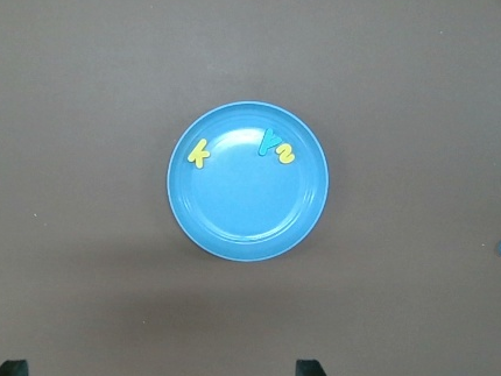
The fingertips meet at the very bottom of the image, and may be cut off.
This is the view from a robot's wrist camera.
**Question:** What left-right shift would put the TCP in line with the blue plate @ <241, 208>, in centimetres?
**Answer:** right by 7.2

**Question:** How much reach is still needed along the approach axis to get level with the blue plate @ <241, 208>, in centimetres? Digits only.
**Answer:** 41.1

